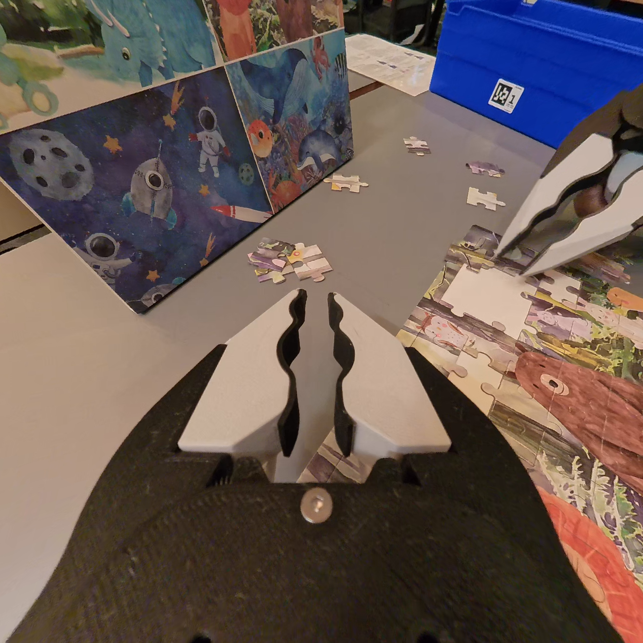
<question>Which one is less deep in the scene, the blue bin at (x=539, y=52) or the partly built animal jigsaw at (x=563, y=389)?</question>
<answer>The partly built animal jigsaw sits closer.</answer>
